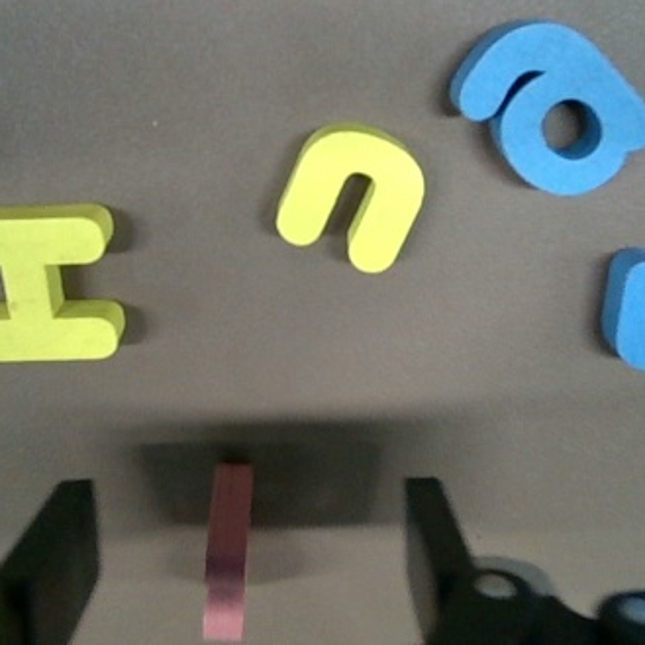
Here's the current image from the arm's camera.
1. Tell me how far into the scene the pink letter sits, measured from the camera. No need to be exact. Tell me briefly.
From the lens, the pink letter is about 15 cm away.
